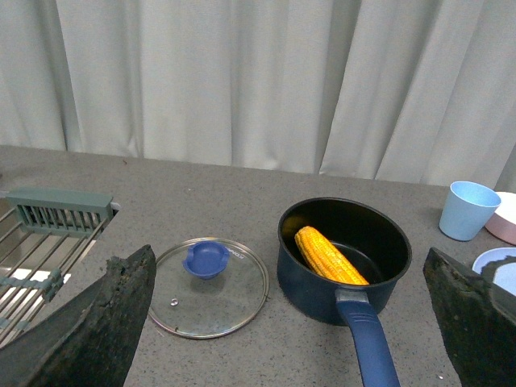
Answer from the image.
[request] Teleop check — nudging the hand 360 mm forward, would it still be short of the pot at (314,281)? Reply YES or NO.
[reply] NO.
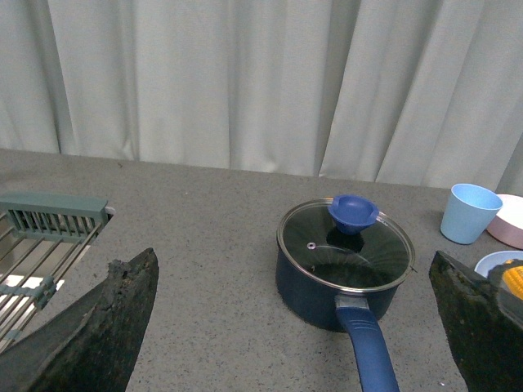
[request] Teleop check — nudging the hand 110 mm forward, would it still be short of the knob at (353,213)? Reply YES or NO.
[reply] YES.
